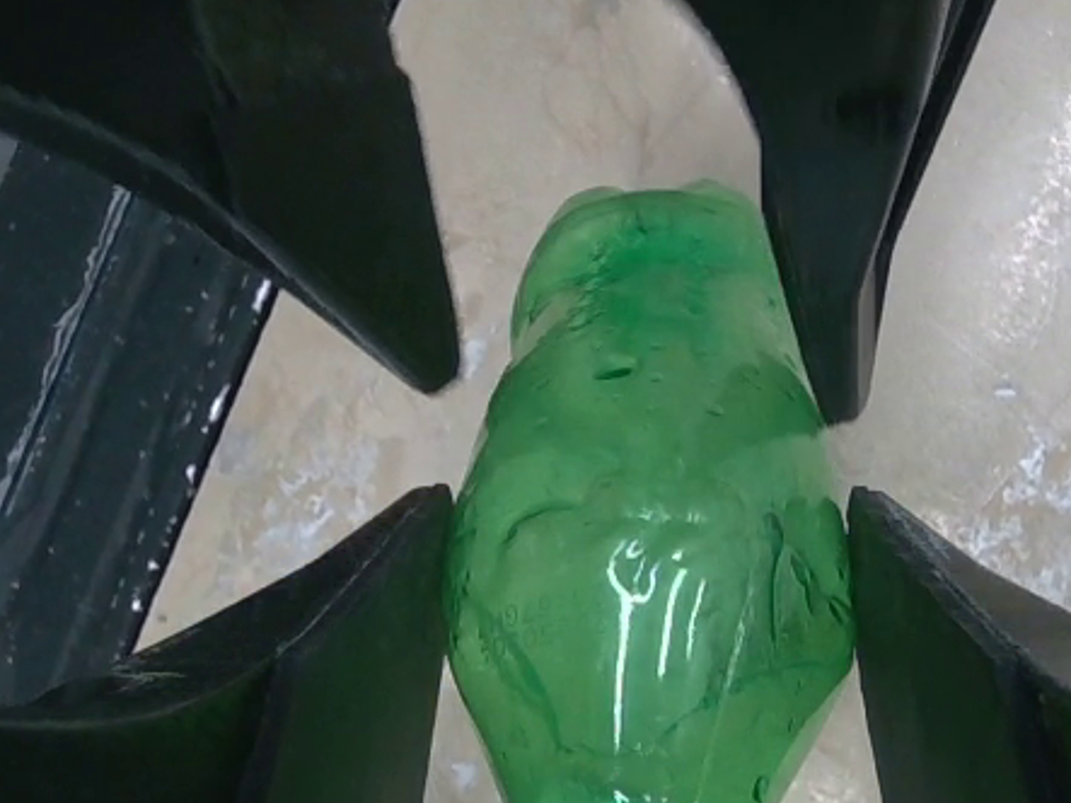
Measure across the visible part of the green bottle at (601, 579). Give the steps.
True size ≈ 5.4 cm
Endpoints: (449, 587), (845, 568)
Apparent size = √((845 − 449)² + (587 − 568)²) = 396 px
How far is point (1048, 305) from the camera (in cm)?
29.1
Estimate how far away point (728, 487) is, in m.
0.125
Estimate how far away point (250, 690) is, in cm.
7.5
